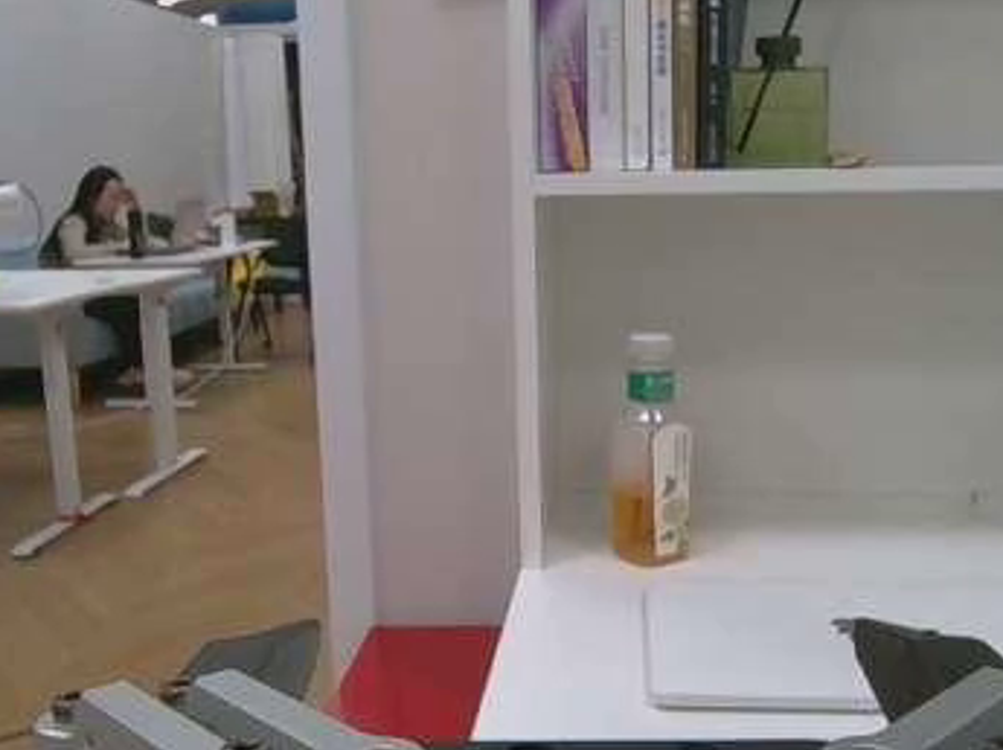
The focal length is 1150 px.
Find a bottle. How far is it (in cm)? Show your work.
Position in the image: (652, 449)
Edge pixels: (651, 335), (651, 565)
Span in pixels = 565 - 335 = 230 px
Real span ≈ 20.2 cm
Depth = focal length * real span / span in pixels = 1150 * 20.2 / 230 = 101.0 cm
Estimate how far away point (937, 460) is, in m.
1.20
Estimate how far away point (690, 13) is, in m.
0.95
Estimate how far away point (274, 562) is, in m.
3.22
